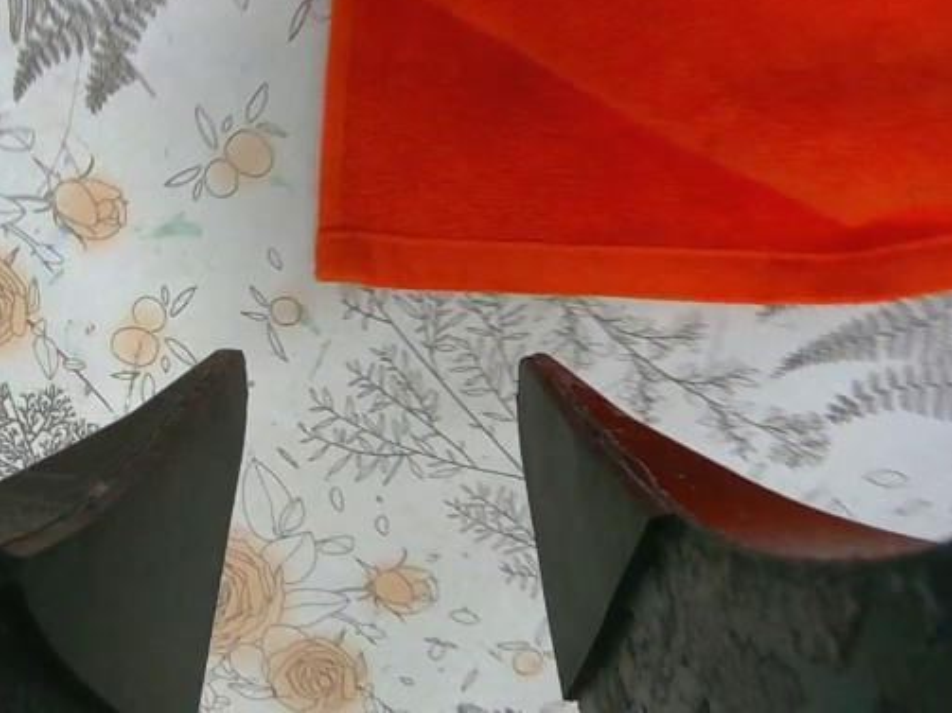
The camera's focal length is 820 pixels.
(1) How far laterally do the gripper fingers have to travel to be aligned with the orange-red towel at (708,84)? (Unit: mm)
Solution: Right 83 mm
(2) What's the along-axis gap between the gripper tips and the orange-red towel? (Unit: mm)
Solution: 88 mm
